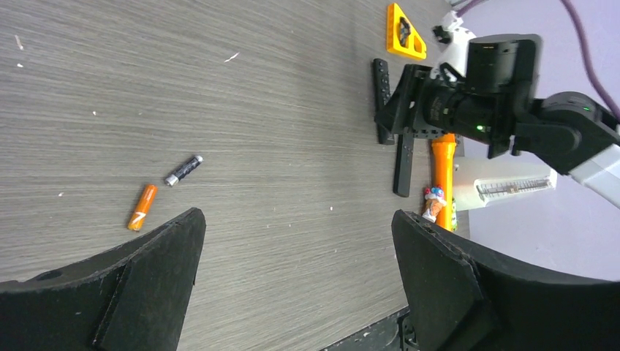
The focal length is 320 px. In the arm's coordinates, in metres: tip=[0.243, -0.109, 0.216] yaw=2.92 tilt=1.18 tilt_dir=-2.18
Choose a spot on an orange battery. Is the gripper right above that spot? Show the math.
Orange battery: at (147, 197)
Spot straight below the gripper: (158, 219)
Error right in the picture ≈ -0.015 m
Error up in the picture ≈ 0.019 m
Picture right, in the arm's axes = (cos(yaw), sin(yaw)) = (cos(2.92), sin(2.92)) = (-0.976, 0.220)
Picture up, in the arm's axes = (-sin(yaw), cos(yaw)) = (-0.220, -0.976)
Move = error right * picture right + error up * picture up = -0.015 * (-0.976, 0.220) + 0.019 * (-0.220, -0.976) = (0.010, -0.022) m
Goal = tip + move = (0.243, -0.109) + (0.010, -0.022) = (0.253, -0.131) m
Length of the move = sqrt(0.010^2 + (-0.022)^2) = 0.024 m
Lined up (within 0.02 m)? 0.024 >= 0.02, so no
